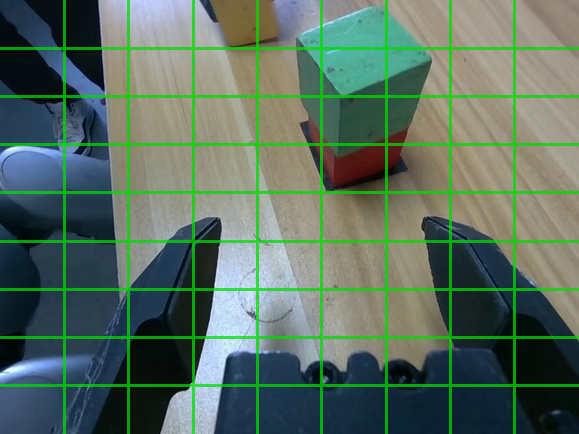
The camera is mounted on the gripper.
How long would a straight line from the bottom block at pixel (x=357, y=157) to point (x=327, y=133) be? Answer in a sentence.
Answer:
As the crow flies, the bottom block at pixel (x=357, y=157) to point (x=327, y=133) is 2.2 centimetres.
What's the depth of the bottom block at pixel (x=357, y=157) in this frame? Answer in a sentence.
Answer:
The distance from the camera to the bottom block at pixel (x=357, y=157) is 18.3 centimetres.
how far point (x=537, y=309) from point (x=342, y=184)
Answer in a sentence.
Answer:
Between point (x=537, y=309) and point (x=342, y=184), the distance is 13.6 centimetres.
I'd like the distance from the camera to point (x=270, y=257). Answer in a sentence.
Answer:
The range from the camera to point (x=270, y=257) is 18.9 centimetres.
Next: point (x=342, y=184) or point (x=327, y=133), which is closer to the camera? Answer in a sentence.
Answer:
Of point (x=342, y=184) and point (x=327, y=133), the lower depth value goes to point (x=327, y=133).
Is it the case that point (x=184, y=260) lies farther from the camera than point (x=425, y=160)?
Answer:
no
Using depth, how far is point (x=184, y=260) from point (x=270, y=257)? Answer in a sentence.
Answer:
The estimated distance from point (x=270, y=257) to point (x=184, y=260) is 9.2 centimetres.
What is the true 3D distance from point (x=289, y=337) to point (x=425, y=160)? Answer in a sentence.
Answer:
The distance from point (x=289, y=337) to point (x=425, y=160) is 12.6 centimetres.
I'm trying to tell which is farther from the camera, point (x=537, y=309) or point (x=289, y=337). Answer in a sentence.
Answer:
Of point (x=537, y=309) and point (x=289, y=337), the camera is farther from point (x=289, y=337).
